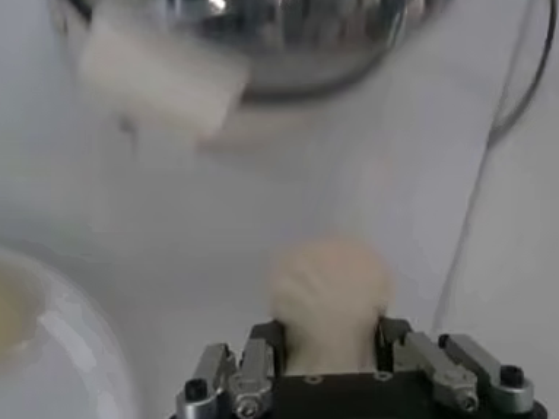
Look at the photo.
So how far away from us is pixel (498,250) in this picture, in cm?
Approx. 56.6 centimeters
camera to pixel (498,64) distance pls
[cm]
Approx. 59.8 centimeters
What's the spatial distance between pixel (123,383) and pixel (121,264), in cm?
Approx. 10.0 centimeters
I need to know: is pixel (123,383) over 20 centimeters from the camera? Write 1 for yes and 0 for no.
1
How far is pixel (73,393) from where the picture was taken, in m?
Approx. 0.397 meters
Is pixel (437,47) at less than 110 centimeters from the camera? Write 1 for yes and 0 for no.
1
